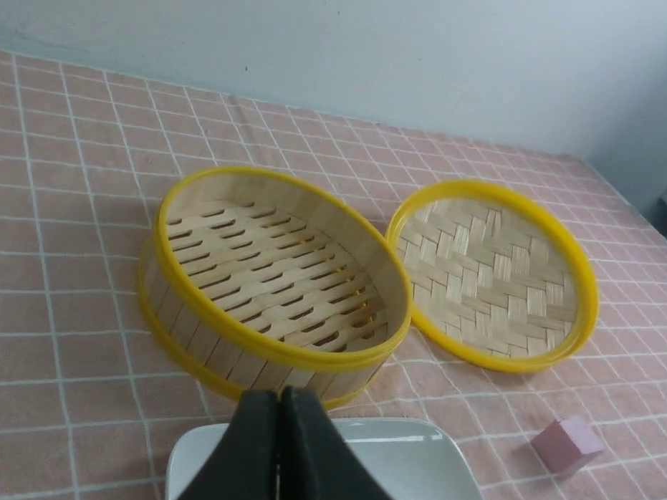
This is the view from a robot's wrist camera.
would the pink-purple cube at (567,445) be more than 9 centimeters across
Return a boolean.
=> False
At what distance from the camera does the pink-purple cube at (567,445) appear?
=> Approx. 534 millimeters
